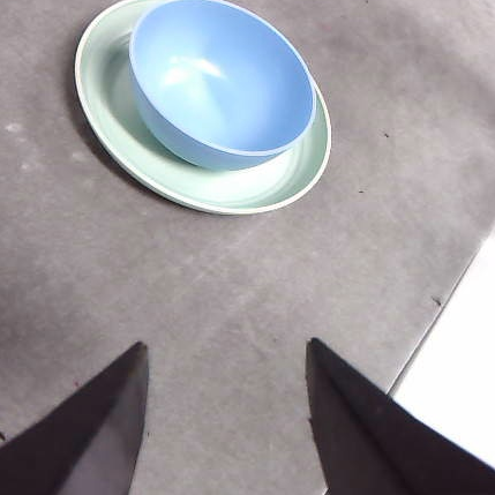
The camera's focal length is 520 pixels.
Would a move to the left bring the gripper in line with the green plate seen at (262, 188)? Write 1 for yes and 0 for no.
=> 0
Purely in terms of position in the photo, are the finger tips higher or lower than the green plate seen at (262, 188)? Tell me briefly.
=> In the photo, the finger tips appear lower than the green plate seen at (262, 188).
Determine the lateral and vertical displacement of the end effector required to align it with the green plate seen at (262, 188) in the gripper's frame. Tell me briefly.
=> It's 0.025 meters right and 0.040 meters down.
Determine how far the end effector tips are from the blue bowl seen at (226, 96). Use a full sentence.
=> The separation between the fingertips and the blue bowl measures 0.330 meters.
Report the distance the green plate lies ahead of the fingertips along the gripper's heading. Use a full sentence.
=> To be level with the green plate, the gripper must still advance 0.285 meters.
